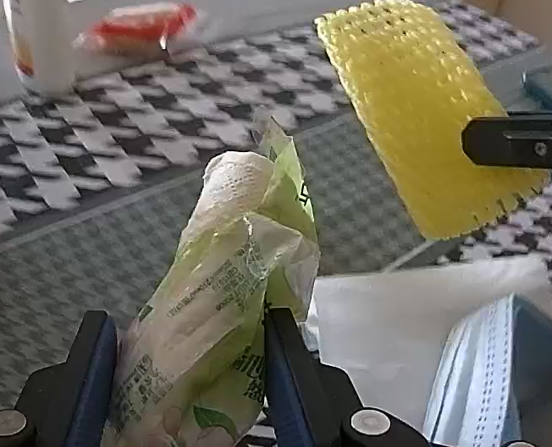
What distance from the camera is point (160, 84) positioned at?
340 millimetres

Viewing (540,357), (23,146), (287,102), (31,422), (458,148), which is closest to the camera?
(31,422)

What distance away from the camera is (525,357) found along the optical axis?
162 millimetres

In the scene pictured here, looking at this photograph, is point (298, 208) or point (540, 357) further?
point (540, 357)

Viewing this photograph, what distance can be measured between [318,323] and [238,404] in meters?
0.093

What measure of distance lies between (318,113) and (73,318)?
20.6cm

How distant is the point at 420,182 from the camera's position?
208 mm

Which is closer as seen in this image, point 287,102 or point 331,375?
point 331,375

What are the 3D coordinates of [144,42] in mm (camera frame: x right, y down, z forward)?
(-98, -139, 374)

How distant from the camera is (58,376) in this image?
8.9 cm

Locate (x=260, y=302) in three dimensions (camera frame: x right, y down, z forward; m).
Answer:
(-0.003, 0.017, 0.113)

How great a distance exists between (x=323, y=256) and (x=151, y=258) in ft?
0.262

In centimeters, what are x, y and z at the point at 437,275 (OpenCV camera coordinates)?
(6.9, 2.2, 21.4)

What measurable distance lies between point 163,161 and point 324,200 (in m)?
0.091

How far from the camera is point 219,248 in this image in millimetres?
114

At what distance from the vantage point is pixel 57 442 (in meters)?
0.073

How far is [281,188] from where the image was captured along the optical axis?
13.1 centimetres

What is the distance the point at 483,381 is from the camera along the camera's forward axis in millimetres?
158

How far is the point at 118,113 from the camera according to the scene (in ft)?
1.022

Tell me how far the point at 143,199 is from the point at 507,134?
0.574 ft

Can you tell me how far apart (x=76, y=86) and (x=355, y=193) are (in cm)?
20.1

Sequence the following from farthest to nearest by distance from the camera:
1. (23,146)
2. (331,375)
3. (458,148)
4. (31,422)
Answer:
(23,146)
(458,148)
(331,375)
(31,422)

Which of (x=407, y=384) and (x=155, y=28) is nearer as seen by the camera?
(x=407, y=384)
